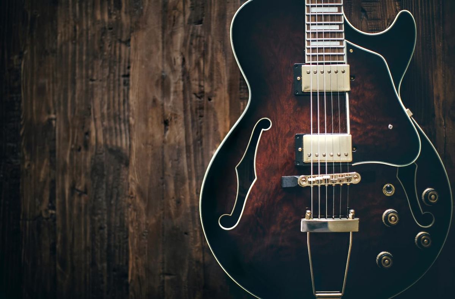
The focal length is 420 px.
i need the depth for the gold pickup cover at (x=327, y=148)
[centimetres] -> 58.8 cm
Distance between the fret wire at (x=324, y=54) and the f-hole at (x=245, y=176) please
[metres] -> 0.207 m
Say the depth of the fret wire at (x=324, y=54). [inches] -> 23.6 in
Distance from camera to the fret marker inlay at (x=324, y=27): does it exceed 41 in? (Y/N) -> N
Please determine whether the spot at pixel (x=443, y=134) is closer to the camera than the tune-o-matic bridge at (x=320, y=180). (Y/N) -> N
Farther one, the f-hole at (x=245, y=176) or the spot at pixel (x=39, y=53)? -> the spot at pixel (x=39, y=53)
